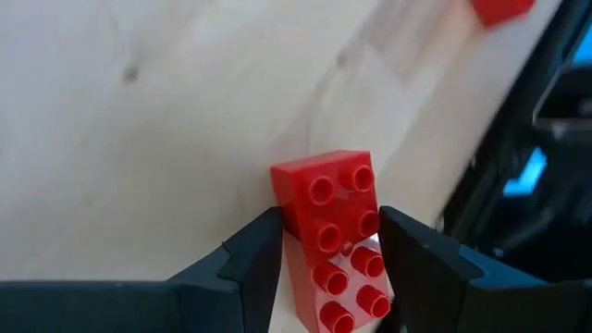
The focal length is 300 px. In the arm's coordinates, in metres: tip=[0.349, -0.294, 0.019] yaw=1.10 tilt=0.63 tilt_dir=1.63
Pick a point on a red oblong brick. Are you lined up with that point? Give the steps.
Red oblong brick: pixel (334, 230)
Going straight down, the gripper lands at: (326, 221)
Offset right in the image ≈ -0.004 m
Offset up in the image ≈ -0.001 m
Image right, in the arm's axes = (cos(yaw), sin(yaw)) = (cos(1.10), sin(1.10)) = (0.454, 0.891)
Image up, in the arm's axes = (-sin(yaw), cos(yaw)) = (-0.891, 0.454)
Move = offset right · image right + offset up · image up = -0.004 · (0.454, 0.891) + (-0.001) · (-0.891, 0.454) = (-0.001, -0.004) m
New position = tip + move = (0.349, -0.294) + (-0.001, -0.004) = (0.348, -0.298) m
Length of the move = √((-0.001)² + (-0.004)²) = 0.004 m
Lined up (within 0.02 m)? 0.004 < 0.02, so yes
